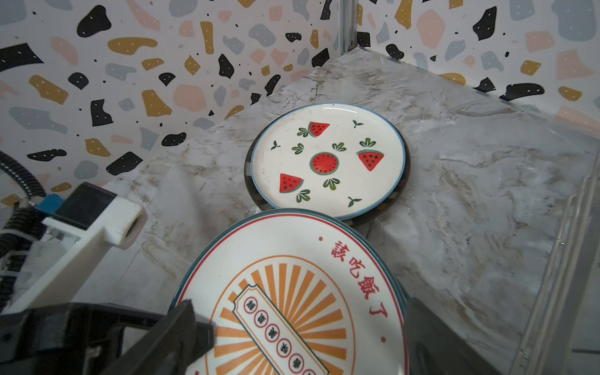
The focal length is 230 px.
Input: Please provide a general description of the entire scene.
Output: Two decorated plates rest on a grey marbled surface, one bearing watermelon motifs and the other an orange sunburst with red Chinese characters. The walls behind them have a terrazzo pattern of coloured fragments on white. Black and white pieces of equipment are visible at the left edge.
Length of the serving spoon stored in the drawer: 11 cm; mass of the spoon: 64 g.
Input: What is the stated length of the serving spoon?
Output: 11 cm
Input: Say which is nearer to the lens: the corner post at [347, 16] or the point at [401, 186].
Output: point at [401, 186]
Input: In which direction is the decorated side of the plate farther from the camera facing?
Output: Its decorated side is facing upward.
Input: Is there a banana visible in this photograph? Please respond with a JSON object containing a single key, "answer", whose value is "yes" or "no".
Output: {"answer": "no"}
